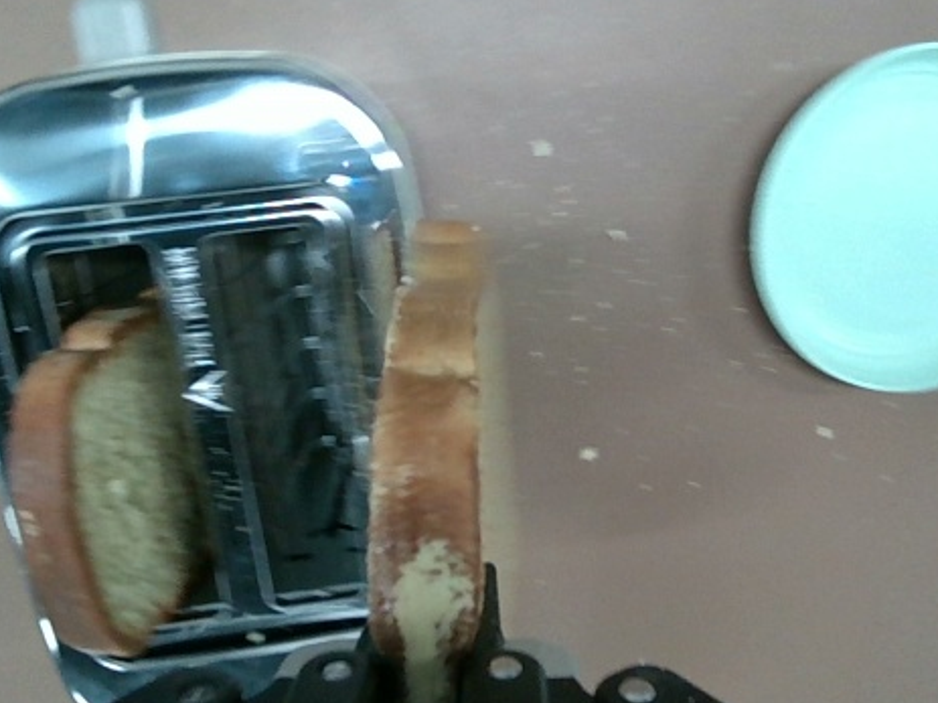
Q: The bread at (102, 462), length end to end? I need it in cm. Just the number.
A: 10.9
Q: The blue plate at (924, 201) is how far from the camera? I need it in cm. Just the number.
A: 46.2
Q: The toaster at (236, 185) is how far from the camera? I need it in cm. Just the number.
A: 24.9
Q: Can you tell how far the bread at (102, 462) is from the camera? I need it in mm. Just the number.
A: 240
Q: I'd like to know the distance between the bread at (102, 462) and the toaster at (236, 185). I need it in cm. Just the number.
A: 9.5
